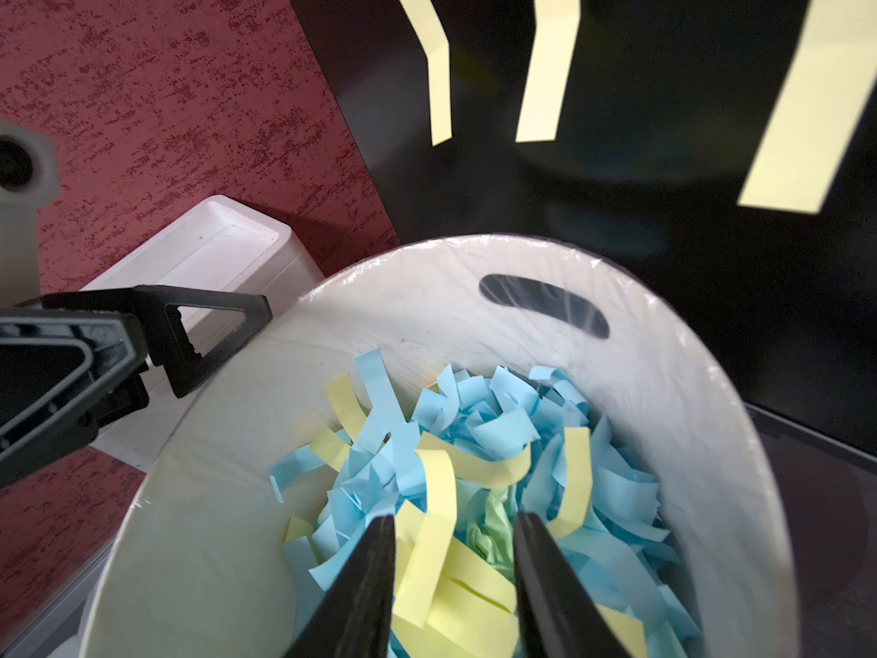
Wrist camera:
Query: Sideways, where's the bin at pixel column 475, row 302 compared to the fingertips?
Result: 1.6 cm right, roughly.
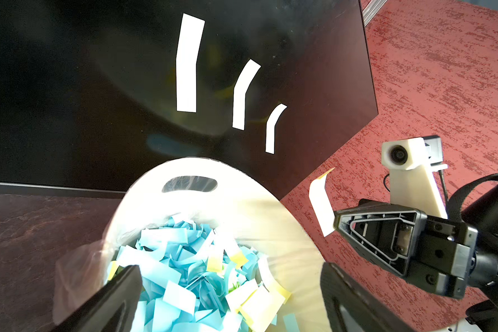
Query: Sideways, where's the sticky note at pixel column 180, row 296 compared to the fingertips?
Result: 5.0 cm left, roughly.
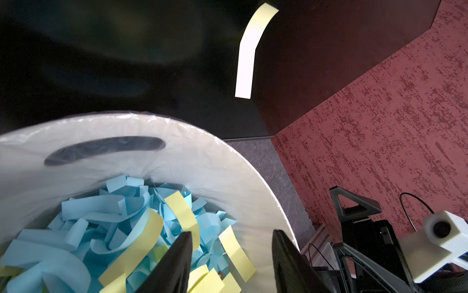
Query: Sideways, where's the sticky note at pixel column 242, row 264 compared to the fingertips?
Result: 1.3 cm right, roughly.
